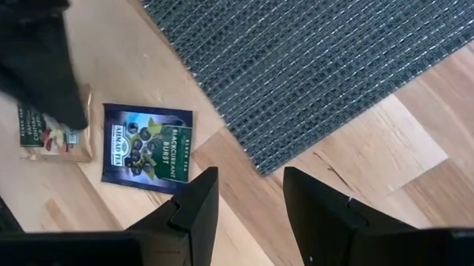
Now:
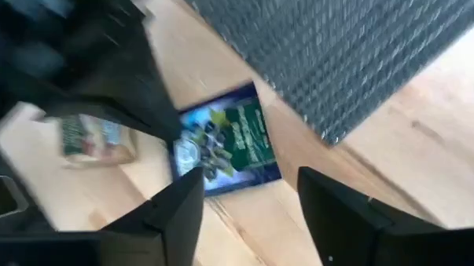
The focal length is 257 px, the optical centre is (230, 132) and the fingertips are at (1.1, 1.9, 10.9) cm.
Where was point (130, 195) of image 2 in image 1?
[86, 190]
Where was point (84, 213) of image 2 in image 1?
[41, 202]
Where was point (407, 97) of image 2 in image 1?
[328, 146]
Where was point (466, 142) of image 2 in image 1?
[364, 190]
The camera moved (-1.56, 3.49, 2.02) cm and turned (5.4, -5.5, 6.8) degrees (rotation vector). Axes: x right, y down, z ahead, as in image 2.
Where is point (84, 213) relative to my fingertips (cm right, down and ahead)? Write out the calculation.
Match in image 1: (41, 202)
Lens distortion: small
Corrected for the turn = (41, 202) rotated by (-5.4, 5.5, -6.8) degrees = (82, 244)
Shift in y = 244 − 213 = 31 px
Pixels from centre = 244 − 132 = 112 px
Depth = (focal length × move down − pixels from centre × move ahead) ÷ shift = (257 × 3.49 − 112 × 2.02) ÷ 31 = (896.93 − 226.24) ÷ 31 = 670.69 ÷ 31 = 21.6 cm
Right of the camera = (x − centre x) × depth ÷ focal length = (84 − 230) × 21.6 ÷ 257 = -12.3 cm
Down from the camera = (y − centre y) × depth ÷ focal length = (213 − 132) × 21.6 ÷ 257 = 6.8 cm
From the fingertips = (right, down, depth) − fingertips = (-12.3, 6.8, 21.6) − (1.1, 1.9, 10.9) = (-13.4, 4.9, 10.7) cm
If I closed now, would that point be between the fingertips? no
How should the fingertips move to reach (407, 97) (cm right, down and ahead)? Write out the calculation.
Match in image 1: (328, 146)
Lens distortion: small
Corrected for the turn = (328, 146) rotated by (-5.4, 5.5, -6.8) degrees = (361, 158)
Shift in y = 158 − 97 = 61 px
Pixels from centre = 158 − 132 = 26 px
Depth = (focal length × move down − pixels from centre × move ahead) ÷ shift = (257 × 3.49 − 26 × 2.02) ÷ 61 = (896.93 − 52.52) ÷ 61 = 844.41 ÷ 61 = 13.8 cm
Right of the camera = (x − centre x) × depth ÷ focal length = (407 − 230) × 13.8 ÷ 257 = 9.5 cm
Down from the camera = (y − centre y) × depth ÷ focal length = (97 − 132) × 13.8 ÷ 257 = -1.9 cm
From the fingertips = (right, down, depth) − fingertips = (9.5, -1.9, 13.8) − (1.1, 1.9, 10.9) = (8.4, -3.8, 2.9) cm
If I closed now, would that point be between the fingertips? no
